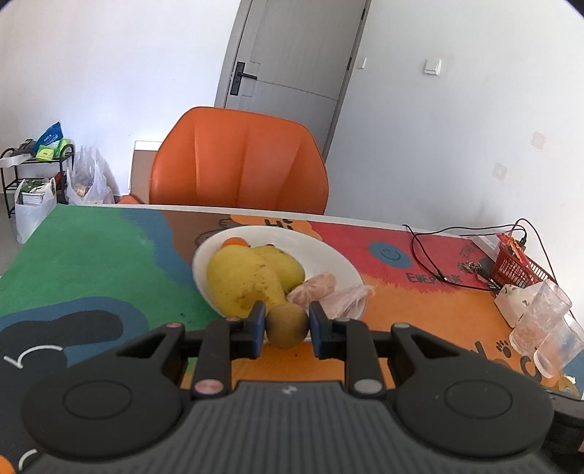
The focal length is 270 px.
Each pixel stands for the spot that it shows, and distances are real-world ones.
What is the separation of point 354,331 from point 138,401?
7.6 cm

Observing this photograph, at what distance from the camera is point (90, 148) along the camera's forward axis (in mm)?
1375

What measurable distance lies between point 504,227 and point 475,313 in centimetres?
53.2

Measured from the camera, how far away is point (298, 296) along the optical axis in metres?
0.283

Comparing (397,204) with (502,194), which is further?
(397,204)

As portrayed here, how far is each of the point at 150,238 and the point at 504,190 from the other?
3.358 feet

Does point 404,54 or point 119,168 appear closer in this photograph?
point 404,54

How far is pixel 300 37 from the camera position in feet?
4.706

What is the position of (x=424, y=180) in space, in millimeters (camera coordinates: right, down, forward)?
(611, -279, 1088)

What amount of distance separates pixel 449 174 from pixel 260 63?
1.340 metres

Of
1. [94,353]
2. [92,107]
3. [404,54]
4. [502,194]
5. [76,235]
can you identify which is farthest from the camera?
[92,107]

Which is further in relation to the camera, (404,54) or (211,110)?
(404,54)

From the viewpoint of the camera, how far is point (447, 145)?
946 mm

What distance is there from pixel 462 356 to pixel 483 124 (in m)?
1.092

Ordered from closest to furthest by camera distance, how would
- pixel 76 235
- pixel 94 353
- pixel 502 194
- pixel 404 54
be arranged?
pixel 94 353, pixel 76 235, pixel 502 194, pixel 404 54

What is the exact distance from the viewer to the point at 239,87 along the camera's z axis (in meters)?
1.545

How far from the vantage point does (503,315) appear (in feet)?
1.313

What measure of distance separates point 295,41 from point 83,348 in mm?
1936

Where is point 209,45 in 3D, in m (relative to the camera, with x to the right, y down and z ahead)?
(-0.498, -1.247, 1.320)

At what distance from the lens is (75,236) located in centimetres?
31.4

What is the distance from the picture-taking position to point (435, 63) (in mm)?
928

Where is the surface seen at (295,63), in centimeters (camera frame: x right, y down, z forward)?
(4.8, -121.1, 154.3)

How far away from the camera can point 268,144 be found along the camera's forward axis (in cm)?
71.7
